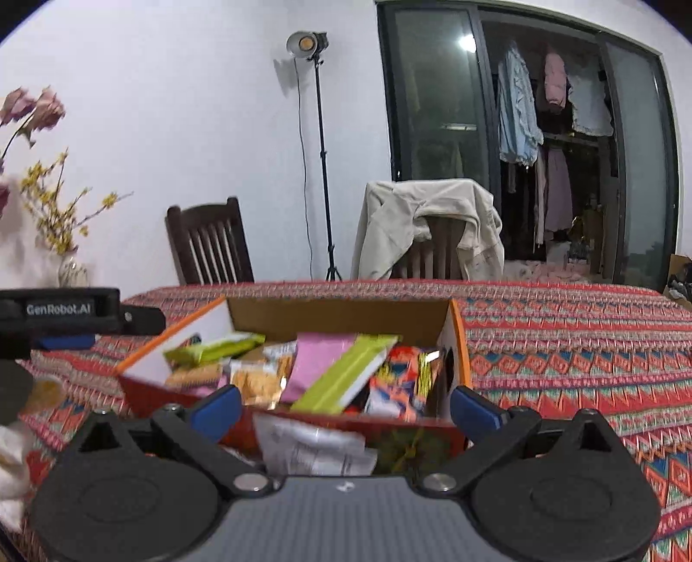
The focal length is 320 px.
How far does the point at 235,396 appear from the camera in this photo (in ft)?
0.40

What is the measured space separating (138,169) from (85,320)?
87.2 centimetres

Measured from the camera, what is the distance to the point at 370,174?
177.1 centimetres

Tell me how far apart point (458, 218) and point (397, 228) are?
22.9cm

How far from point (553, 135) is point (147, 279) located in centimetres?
331.8

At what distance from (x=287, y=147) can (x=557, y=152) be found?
2.65 metres

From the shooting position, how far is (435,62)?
1.54 m

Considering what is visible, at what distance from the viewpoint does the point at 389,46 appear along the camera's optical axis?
1.50 m

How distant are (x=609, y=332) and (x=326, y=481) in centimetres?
52.7

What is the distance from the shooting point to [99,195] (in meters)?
0.59

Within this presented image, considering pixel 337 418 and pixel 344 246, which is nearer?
pixel 337 418

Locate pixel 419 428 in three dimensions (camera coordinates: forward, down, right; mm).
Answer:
(185, 71, 44)

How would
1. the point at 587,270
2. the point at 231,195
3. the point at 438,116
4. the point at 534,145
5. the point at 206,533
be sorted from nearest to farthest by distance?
the point at 206,533 → the point at 231,195 → the point at 438,116 → the point at 534,145 → the point at 587,270

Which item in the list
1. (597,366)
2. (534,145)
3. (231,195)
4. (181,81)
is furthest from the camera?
(534,145)

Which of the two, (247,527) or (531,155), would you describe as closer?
(247,527)

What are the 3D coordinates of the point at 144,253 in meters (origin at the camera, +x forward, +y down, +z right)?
(0.779, -0.167, -0.580)

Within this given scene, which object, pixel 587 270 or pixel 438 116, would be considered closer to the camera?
pixel 438 116

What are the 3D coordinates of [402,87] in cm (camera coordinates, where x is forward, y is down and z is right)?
(161.2, -138.5, 34.0)

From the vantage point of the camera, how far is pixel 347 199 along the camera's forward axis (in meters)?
1.80

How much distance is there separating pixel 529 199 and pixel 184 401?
10.833 ft

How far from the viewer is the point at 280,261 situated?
160.6 cm

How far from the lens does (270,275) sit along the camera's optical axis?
1.53 meters

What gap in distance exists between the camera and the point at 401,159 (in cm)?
178.9
